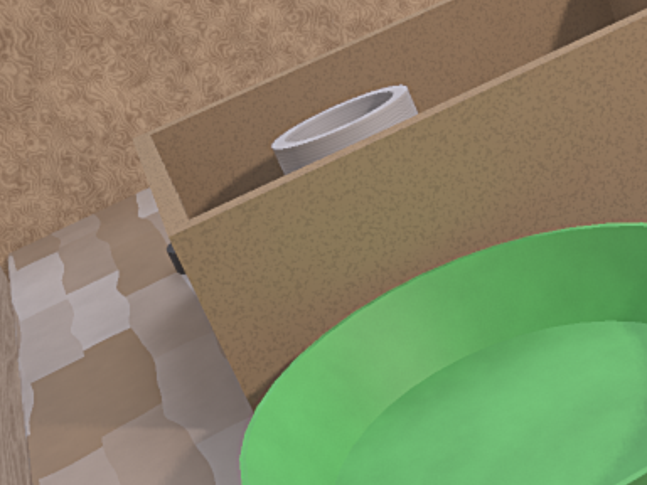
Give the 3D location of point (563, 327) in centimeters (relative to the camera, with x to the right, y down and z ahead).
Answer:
(12.3, 4.4, 59.8)

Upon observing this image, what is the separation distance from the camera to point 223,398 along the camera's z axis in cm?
69.5

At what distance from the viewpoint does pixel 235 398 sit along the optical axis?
0.689 meters

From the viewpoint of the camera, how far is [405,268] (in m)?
0.633

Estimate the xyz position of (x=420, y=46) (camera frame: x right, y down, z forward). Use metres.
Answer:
(0.071, -0.144, 0.858)

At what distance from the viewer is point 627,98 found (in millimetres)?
635

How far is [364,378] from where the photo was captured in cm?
60.1

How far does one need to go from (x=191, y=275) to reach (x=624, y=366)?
0.220 metres

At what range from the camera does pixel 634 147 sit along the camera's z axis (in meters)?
0.644

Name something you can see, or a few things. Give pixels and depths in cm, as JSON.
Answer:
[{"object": "pan", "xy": [578, 408], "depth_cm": 52.8}]

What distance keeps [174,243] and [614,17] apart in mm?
446

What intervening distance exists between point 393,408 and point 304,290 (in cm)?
7.9

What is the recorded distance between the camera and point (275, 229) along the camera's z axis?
0.611 m

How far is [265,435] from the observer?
547mm
